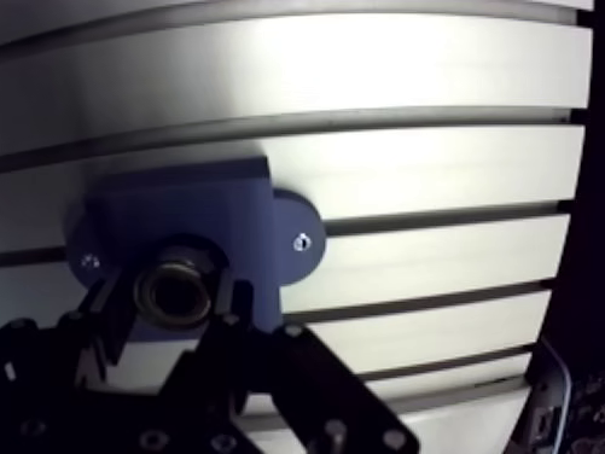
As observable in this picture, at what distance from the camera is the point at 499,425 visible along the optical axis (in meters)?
0.28

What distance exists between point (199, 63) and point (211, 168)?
4.3 cm

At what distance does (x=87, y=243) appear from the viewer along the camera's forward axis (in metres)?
0.19

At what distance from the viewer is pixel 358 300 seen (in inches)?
9.16

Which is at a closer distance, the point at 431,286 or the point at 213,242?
the point at 213,242

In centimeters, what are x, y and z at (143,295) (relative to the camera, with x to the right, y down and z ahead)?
(-6.0, 2.6, 16.7)

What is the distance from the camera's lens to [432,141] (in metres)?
0.20

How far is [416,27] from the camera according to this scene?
6.88 inches

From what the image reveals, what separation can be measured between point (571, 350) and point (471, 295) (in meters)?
1.87

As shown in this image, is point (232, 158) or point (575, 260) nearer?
point (232, 158)

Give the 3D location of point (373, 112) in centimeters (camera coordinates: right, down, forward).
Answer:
(3.1, -5.0, 19.6)

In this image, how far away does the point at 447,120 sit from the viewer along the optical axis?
20.1 centimetres

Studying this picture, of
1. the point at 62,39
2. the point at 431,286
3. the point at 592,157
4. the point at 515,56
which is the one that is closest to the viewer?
the point at 62,39

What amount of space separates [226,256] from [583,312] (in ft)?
6.18

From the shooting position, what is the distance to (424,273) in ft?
0.76

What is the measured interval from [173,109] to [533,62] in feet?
0.53

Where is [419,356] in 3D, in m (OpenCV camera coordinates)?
(0.069, 0.075, 0.257)

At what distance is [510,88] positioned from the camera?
191mm

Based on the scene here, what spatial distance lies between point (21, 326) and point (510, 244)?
22.5cm

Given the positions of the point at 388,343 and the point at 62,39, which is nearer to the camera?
the point at 62,39

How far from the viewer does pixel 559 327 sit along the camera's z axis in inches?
64.07

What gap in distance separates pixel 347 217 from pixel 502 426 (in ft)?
0.67

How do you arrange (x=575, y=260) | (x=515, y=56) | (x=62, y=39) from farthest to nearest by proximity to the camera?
(x=575, y=260) → (x=515, y=56) → (x=62, y=39)
